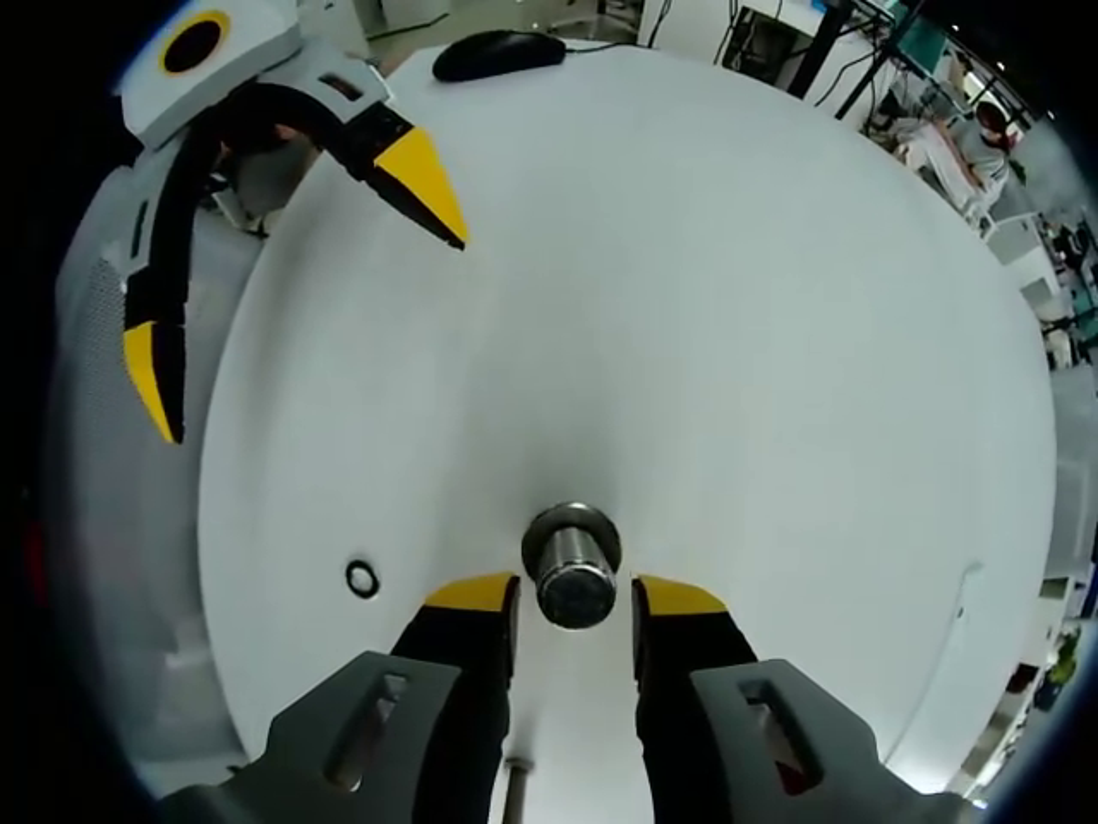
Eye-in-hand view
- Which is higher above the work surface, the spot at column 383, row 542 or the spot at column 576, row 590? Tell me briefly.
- It's the spot at column 576, row 590.
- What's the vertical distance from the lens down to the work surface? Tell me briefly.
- It's 14.7 centimeters up.
